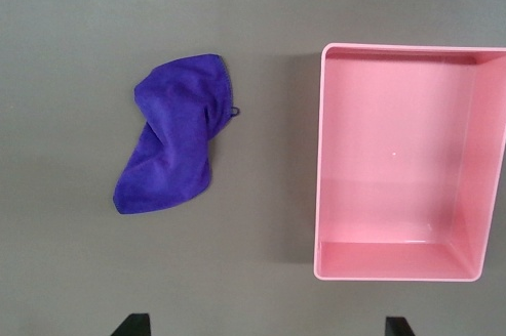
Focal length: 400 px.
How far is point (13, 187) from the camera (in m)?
0.629
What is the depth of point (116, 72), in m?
0.575
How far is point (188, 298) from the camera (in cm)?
69.5
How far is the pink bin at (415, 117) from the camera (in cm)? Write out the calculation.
True span ≈ 25.3 cm
Opposite edges: (318, 160), (500, 166)
Span in pixels = √((500 - 318)² + (166 - 160)²) = 182 px
Distance from the camera = focal length · true span / span in pixels = 400 · 25.3 / 182 = 55.6 cm
